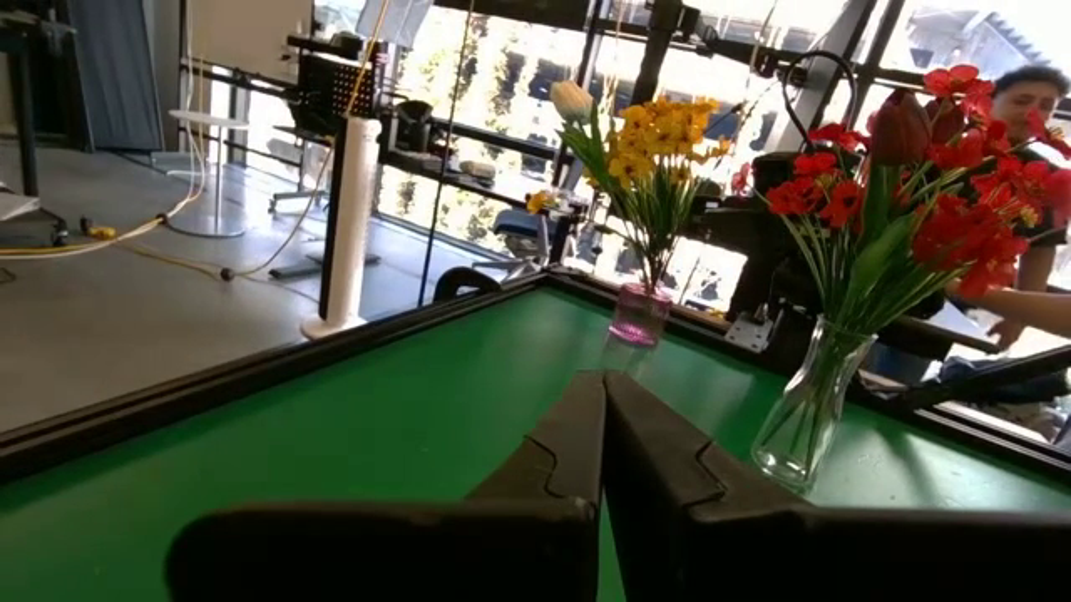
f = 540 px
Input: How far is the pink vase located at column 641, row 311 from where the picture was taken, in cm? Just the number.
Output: 68.1
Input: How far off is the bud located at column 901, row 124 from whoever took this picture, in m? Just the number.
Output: 0.318
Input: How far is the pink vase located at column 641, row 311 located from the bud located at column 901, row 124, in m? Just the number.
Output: 0.391
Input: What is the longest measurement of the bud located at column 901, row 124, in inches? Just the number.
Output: 1.7
